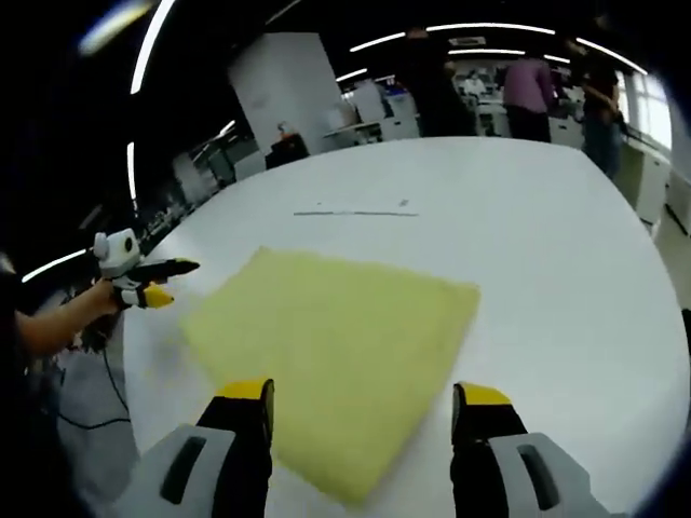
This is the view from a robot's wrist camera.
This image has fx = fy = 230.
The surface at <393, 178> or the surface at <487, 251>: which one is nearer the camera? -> The surface at <487, 251>
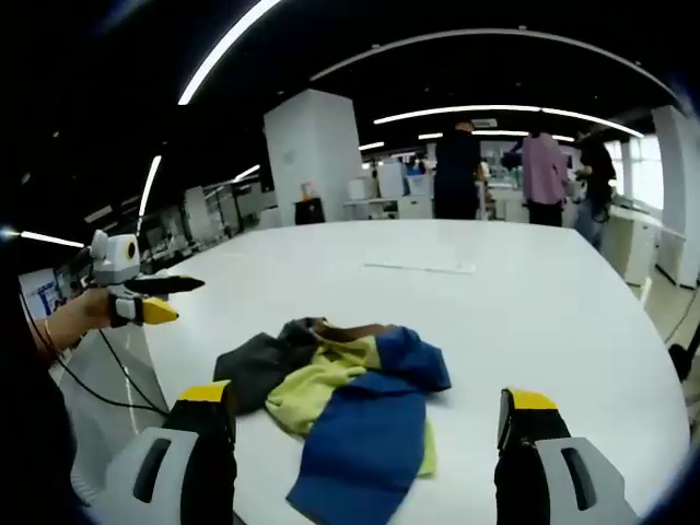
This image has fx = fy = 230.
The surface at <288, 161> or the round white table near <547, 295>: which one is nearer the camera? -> The round white table near <547, 295>
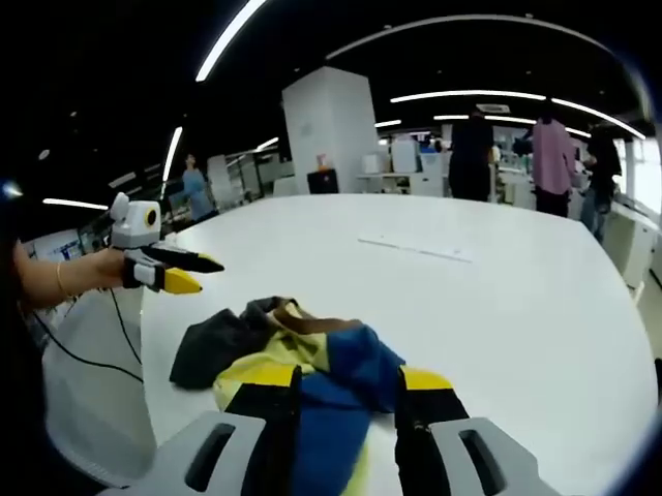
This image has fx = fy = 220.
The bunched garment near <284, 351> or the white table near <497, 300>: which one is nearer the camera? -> The bunched garment
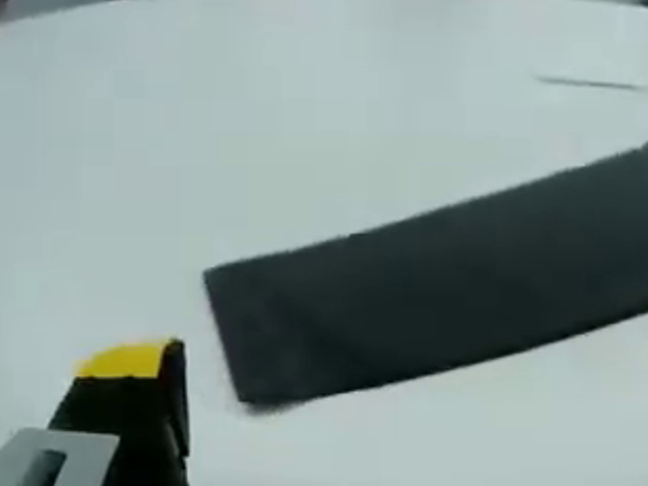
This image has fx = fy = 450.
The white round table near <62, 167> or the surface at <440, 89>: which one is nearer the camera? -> The white round table near <62, 167>
